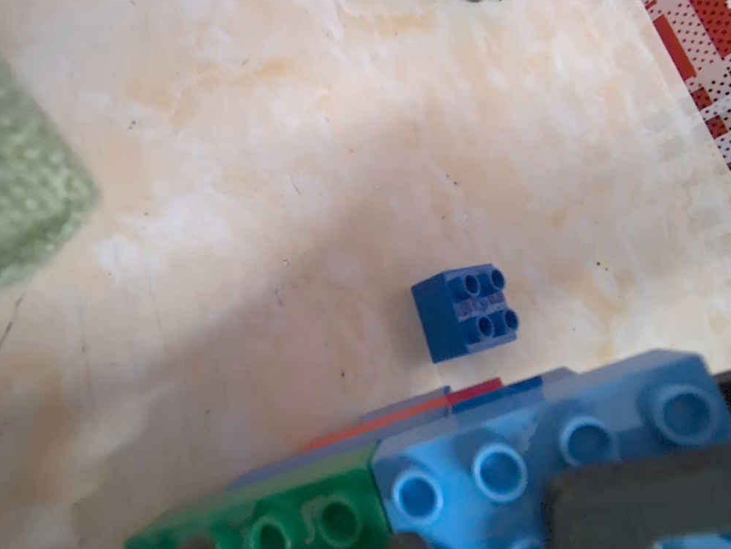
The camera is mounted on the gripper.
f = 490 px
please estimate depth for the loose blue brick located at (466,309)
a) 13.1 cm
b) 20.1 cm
b

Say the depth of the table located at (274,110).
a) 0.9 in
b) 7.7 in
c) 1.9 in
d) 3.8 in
b

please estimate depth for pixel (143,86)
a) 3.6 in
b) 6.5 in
b

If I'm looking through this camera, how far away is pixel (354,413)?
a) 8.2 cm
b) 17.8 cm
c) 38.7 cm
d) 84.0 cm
b

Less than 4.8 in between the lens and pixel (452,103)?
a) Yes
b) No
b

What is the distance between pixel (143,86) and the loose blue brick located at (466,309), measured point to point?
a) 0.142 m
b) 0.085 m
a

